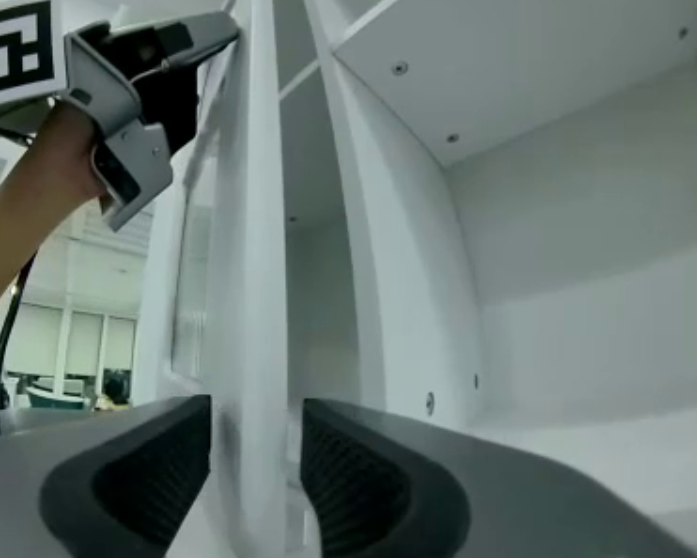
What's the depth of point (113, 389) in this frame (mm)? 4168mm.
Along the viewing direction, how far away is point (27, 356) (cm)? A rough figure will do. 272cm.
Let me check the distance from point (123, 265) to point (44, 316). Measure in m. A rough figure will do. 2.80m.
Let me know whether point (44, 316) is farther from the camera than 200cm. Yes.
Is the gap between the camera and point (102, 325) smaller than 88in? No.
